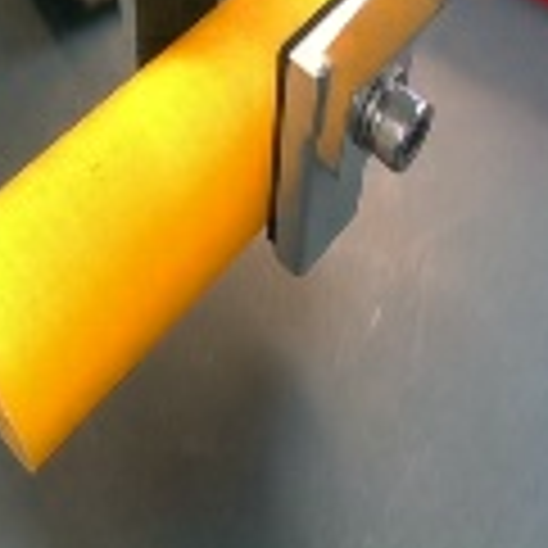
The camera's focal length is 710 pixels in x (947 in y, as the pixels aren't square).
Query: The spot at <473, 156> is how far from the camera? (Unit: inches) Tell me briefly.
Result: Maybe 8.4 inches.
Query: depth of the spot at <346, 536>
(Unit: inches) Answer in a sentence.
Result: It's about 6.2 inches away.
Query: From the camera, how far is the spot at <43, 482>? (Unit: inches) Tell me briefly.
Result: Looks like 6.1 inches.
